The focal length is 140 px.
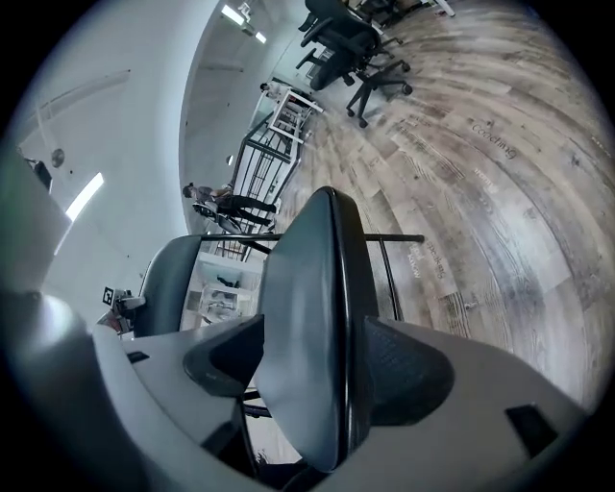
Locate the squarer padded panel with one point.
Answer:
(308, 287)

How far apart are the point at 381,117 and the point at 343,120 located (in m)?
0.651

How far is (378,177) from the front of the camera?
672 millimetres

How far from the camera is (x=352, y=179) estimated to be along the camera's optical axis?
33.78 inches

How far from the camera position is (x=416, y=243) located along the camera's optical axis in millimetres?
449

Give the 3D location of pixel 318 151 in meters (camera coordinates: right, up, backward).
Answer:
(0.095, 1.107, -1.534)

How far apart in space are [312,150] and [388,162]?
143.9cm

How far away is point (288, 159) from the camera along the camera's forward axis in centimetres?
236.6

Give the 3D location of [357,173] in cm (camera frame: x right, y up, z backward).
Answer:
(29.2, 44.5, -82.0)

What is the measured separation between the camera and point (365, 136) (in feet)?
2.736

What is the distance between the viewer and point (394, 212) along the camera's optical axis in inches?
21.74

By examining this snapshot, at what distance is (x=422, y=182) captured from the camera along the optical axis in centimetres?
45.8

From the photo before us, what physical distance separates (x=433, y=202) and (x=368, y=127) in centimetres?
81.6

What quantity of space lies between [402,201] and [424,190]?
9.8 centimetres

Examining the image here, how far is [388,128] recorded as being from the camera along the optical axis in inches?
26.16
